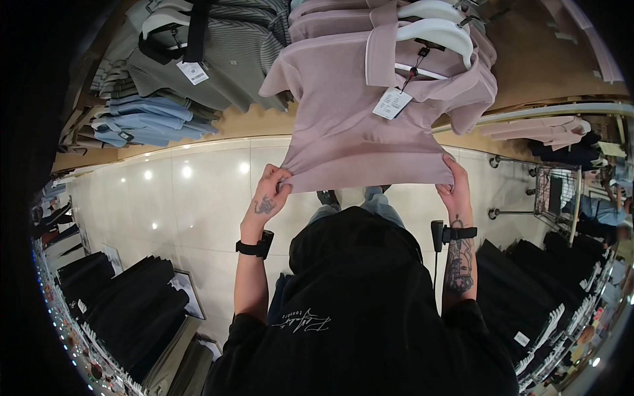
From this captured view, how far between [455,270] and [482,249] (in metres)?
1.864

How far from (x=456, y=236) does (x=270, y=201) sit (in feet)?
1.359

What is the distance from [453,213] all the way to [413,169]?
0.455 ft

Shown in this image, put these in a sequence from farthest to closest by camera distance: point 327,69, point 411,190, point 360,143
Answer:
point 411,190 > point 360,143 > point 327,69

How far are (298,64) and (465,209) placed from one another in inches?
17.48

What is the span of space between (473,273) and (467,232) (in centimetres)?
9.6

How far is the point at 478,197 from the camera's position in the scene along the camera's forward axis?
5.245 feet

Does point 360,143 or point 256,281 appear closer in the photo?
point 256,281

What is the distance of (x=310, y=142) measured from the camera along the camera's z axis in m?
0.578

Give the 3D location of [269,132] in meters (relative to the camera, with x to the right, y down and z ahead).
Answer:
(-0.508, -0.525, 1.343)

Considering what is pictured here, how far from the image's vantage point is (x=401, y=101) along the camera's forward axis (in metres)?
0.351

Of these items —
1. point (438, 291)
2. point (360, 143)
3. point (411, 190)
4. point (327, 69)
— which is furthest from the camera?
point (411, 190)

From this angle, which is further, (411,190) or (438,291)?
(411,190)

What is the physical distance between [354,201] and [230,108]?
3.617 ft

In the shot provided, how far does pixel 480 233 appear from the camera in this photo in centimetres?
169.8

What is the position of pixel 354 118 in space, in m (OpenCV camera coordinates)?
(0.040, -0.241, 0.531)

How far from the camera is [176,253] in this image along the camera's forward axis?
1.392 meters

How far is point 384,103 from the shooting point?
1.222 feet

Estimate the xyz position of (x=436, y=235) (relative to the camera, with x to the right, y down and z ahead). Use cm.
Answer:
(21.7, 6.8, 41.7)

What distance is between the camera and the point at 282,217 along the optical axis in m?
1.336

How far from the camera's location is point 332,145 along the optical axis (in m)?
0.604

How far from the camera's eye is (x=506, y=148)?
4.421ft

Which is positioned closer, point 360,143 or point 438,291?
point 438,291
